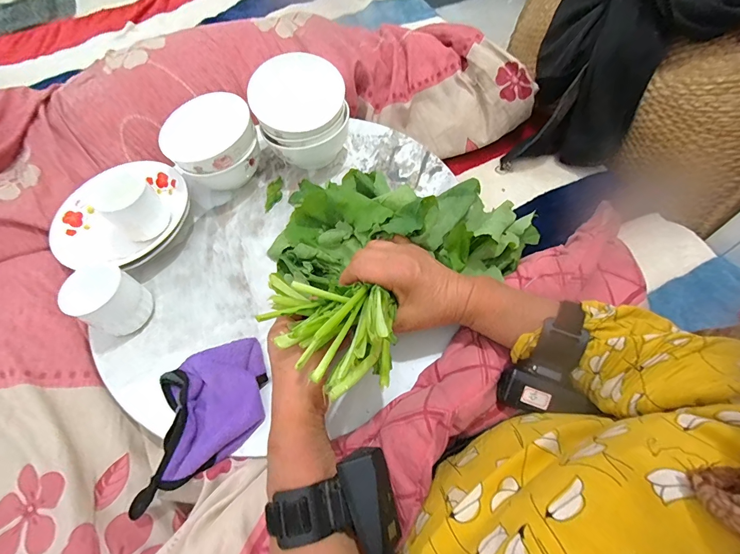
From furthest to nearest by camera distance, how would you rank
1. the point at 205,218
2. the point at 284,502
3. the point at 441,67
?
1. the point at 441,67
2. the point at 205,218
3. the point at 284,502

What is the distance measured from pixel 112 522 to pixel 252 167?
419mm

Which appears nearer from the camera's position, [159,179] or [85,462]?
[85,462]

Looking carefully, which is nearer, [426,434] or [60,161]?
[426,434]

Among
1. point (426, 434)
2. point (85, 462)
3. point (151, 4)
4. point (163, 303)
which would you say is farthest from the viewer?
point (151, 4)

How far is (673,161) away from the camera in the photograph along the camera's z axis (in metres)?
0.57

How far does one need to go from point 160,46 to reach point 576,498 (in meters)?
0.75

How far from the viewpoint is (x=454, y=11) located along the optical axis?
1901 millimetres

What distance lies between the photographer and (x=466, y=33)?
605mm

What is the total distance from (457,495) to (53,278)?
0.52m

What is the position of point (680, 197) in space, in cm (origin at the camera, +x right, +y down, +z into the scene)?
(49.9, -12.7, 60.5)

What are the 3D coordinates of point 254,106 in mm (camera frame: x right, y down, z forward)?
(-143, -211, 467)

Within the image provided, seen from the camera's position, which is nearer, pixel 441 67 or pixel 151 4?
pixel 441 67

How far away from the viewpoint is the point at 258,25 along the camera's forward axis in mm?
626

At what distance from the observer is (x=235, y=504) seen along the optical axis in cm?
32.2

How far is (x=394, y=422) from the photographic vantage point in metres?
0.33

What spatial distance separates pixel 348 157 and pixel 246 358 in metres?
0.32

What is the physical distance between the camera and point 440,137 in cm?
62.1

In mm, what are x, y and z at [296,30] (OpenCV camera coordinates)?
(-119, -401, 613)

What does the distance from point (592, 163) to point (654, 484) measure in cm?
60.7

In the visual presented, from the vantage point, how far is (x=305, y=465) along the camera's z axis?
288 millimetres

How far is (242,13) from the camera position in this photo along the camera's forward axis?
3.274 feet

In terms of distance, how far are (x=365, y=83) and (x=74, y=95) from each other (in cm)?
44.4
